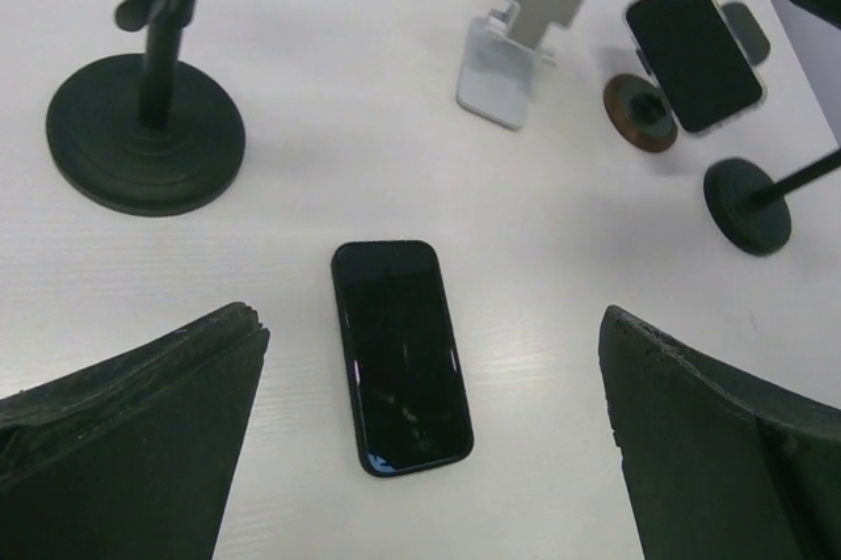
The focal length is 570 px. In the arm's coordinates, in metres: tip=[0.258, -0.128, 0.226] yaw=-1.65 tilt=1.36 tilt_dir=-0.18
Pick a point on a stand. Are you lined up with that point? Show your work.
Stand: pixel (146, 130)
Where the gripper would land if lowered straight down: (284, 428)
Error right in the picture: about -0.109 m
Error up in the picture: about 0.164 m
Picture right, in the arm's axes = (cos(yaw), sin(yaw)) = (cos(-1.65), sin(-1.65)) = (-0.079, -0.997)
Picture up, in the arm's axes = (-sin(yaw), cos(yaw)) = (0.997, -0.079)
Move = error right * picture right + error up * picture up = -0.109 * (-0.079, -0.997) + 0.164 * (0.997, -0.079) = (0.172, 0.096) m
Target = tip + move = (0.258, -0.128) + (0.172, 0.096) = (0.430, -0.032) m
Length of the move = sqrt(0.172^2 + 0.096^2) = 0.197 m
Lined up (within 0.02 m)? 0.197 >= 0.02, so no
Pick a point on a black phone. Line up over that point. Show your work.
Black phone: pixel (412, 428)
Where the gripper would land if lowered straight down: (284, 428)
Error right in the picture: about 0.076 m
Error up in the picture: about 0.004 m
Picture right, in the arm's axes = (cos(yaw), sin(yaw)) = (cos(-1.65), sin(-1.65)) = (-0.079, -0.997)
Picture up, in the arm's axes = (-sin(yaw), cos(yaw)) = (0.997, -0.079)
Move = error right * picture right + error up * picture up = 0.076 * (-0.079, -0.997) + 0.004 * (0.997, -0.079) = (-0.002, -0.076) m
Target = tip + move = (0.258, -0.128) + (-0.002, -0.076) = (0.256, -0.204) m
Length of the move = sqrt((-0.002)^2 + (-0.076)^2) = 0.076 m
Already lined up (within 0.02 m)? 0.076 >= 0.02, so no
